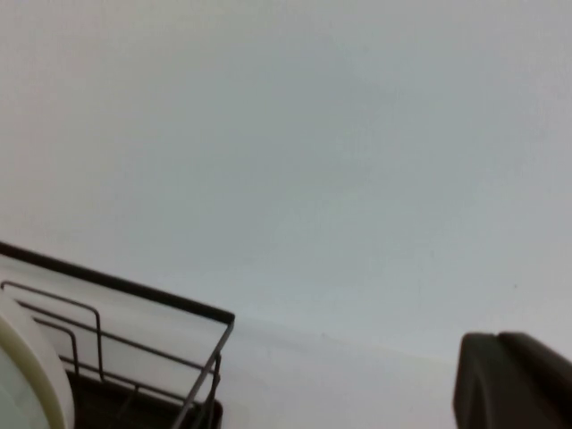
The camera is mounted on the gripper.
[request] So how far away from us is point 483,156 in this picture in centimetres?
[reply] Approx. 48.3 centimeters.
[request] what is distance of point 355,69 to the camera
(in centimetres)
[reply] Approx. 46.4 centimeters.
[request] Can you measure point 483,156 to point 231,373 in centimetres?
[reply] Approx. 31.4 centimeters.
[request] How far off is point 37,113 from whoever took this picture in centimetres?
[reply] Approx. 53.7 centimeters.
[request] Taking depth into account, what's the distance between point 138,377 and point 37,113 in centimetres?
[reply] Approx. 27.6 centimeters.
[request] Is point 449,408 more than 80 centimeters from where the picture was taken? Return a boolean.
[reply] False
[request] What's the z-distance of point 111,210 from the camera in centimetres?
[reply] Approx. 57.8 centimeters.
